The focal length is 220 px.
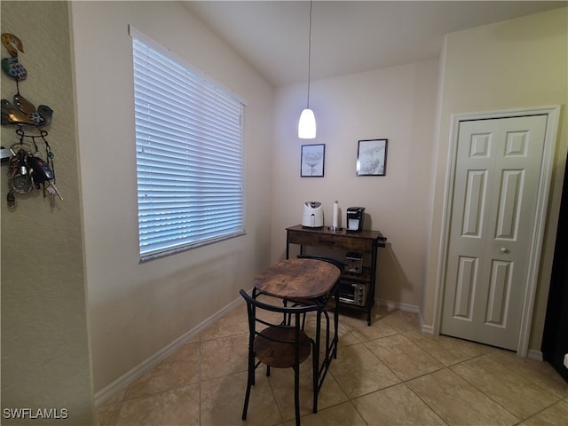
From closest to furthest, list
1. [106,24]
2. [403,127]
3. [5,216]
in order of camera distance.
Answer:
1. [5,216]
2. [106,24]
3. [403,127]

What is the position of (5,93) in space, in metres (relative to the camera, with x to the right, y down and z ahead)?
(-0.72, -0.31, 0.58)

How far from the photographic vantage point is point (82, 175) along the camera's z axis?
1301mm

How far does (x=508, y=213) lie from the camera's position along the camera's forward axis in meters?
1.96

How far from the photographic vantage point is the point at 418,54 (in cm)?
236

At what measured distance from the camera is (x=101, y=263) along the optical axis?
1416 millimetres

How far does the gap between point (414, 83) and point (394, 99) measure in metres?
0.25

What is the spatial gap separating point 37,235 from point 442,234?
8.88 feet

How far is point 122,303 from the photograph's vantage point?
5.09ft

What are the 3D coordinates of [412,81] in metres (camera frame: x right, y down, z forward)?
(1.45, -1.49, 2.53)

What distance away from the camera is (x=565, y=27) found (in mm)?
1724

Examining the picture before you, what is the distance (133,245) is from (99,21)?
139 centimetres

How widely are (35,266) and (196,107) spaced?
5.91 ft

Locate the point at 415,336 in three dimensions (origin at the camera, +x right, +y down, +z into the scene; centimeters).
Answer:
(131, 123, 223)

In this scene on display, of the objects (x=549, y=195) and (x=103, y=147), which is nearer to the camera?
(x=103, y=147)

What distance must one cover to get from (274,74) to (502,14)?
7.06 ft

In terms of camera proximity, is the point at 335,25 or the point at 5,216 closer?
the point at 5,216

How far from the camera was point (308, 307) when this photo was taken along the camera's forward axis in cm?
120

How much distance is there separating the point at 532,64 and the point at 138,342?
378 cm

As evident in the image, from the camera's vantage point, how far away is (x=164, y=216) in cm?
183

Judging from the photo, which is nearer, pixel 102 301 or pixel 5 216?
pixel 5 216

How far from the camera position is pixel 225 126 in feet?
7.92

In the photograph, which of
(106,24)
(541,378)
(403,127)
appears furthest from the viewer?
(403,127)
